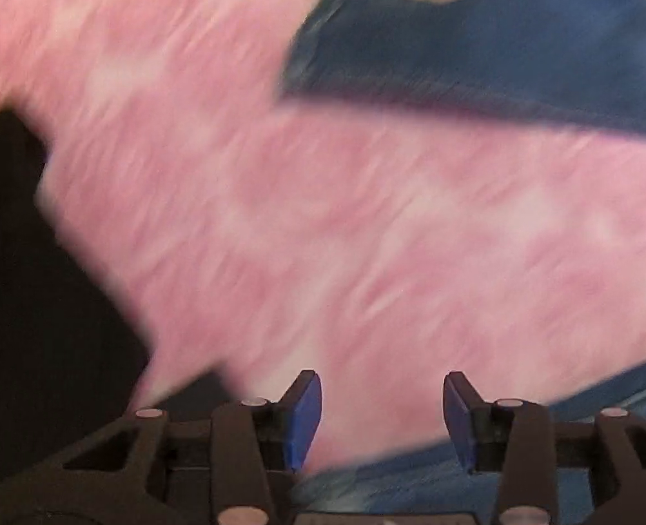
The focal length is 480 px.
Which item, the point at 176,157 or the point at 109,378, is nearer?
the point at 109,378

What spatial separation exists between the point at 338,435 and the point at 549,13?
0.371 metres

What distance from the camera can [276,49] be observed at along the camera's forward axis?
0.356 m

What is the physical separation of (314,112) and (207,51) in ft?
0.388

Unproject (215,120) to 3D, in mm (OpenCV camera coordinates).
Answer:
(-80, -103, 338)

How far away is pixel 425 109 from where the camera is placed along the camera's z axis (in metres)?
0.322

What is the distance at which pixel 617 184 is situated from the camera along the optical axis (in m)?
0.289

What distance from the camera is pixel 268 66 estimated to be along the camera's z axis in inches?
13.79

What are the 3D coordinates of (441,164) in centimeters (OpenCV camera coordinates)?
(7.8, -6.5, 30.8)

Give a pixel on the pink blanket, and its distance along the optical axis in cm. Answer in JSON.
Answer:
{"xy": [265, 189], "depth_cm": 31.4}

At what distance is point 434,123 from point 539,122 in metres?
0.077

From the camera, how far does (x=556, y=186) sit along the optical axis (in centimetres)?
29.4

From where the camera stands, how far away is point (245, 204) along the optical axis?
0.312 m

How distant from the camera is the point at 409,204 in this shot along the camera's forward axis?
300 millimetres

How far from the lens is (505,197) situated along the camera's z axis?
295 mm

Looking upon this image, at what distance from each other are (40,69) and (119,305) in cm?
27.8
